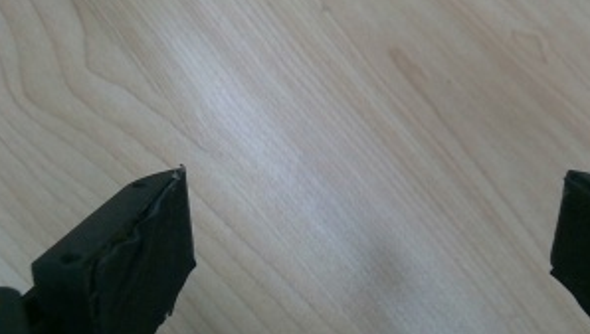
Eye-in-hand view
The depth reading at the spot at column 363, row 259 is 16.7 cm.
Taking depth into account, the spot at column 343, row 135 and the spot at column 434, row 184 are 4.3 cm apart.
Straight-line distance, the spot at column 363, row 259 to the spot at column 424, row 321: 3.3 cm.
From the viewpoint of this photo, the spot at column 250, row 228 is 16.7 cm away.
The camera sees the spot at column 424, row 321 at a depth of 16.2 cm.
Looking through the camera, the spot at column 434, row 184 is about 17.6 cm away.
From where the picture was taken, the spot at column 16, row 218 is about 16.3 cm away.
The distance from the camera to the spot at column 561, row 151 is 18.3 cm.
